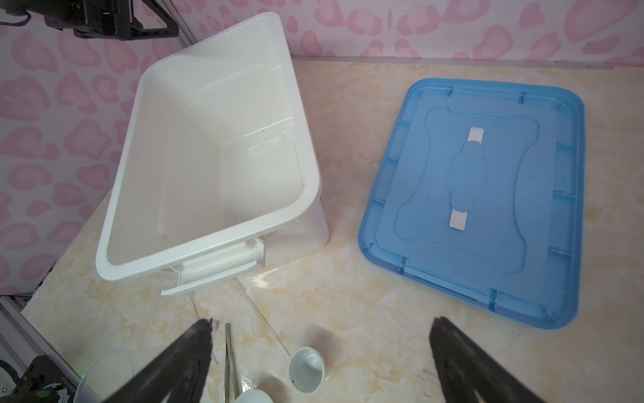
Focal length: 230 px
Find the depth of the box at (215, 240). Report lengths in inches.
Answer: 8.3 in.
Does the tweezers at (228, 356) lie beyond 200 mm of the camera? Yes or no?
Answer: Yes.
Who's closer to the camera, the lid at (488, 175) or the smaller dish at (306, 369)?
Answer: The smaller dish.
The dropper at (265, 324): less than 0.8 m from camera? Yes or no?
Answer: Yes.
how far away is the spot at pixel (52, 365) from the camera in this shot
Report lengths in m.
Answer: 0.381 m.
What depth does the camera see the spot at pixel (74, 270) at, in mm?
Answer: 462 mm.
